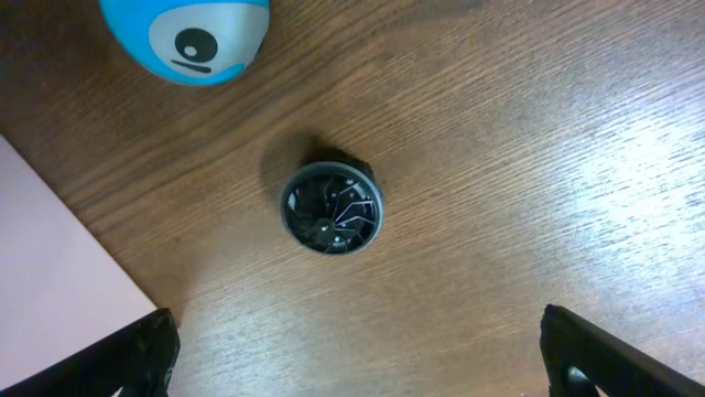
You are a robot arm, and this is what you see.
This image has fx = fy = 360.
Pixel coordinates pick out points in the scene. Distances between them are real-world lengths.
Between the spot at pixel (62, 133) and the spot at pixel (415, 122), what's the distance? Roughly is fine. 20 centimeters
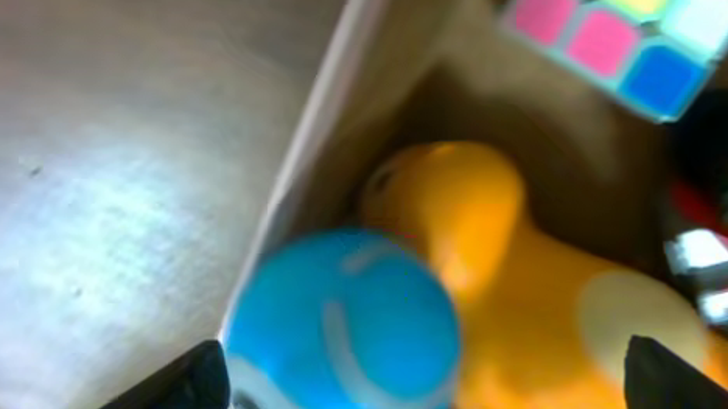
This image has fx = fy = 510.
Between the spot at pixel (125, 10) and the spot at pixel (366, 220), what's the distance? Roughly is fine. 17 centimeters
